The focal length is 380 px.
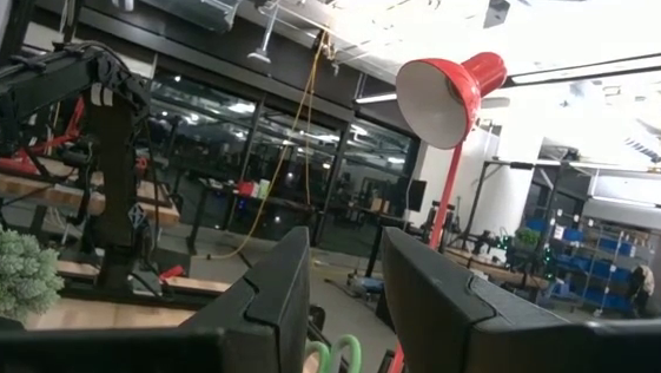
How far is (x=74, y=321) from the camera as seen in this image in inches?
22.34

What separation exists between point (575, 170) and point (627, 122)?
800 mm

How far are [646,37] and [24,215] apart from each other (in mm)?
4682

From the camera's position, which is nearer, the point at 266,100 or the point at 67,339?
the point at 67,339

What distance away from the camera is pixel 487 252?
12.320 feet

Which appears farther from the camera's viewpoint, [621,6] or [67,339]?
[621,6]

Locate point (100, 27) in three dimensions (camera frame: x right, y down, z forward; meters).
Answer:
(-2.617, -1.804, 4.212)

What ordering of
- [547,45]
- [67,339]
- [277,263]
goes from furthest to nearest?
1. [547,45]
2. [277,263]
3. [67,339]

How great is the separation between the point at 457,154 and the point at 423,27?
3.751 m

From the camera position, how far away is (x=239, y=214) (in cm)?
470.9

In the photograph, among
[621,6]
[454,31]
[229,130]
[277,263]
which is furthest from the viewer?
[229,130]

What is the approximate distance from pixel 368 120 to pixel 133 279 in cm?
476.3

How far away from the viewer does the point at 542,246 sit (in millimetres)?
3573

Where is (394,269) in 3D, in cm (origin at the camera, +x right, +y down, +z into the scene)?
(1.6, 2.0, 9.6)

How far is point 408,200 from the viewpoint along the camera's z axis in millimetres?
4437

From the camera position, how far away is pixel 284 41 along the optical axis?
4.892m

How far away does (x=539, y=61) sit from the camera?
3672mm

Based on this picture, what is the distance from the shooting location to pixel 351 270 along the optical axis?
5177 mm

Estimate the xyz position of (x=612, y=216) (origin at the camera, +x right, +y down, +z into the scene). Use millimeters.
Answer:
(3460, 367, 4819)

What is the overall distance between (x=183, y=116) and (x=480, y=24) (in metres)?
3.350

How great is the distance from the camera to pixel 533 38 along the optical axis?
338.2 cm

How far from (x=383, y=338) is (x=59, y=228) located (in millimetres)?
2595

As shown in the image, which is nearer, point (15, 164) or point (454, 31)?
point (15, 164)
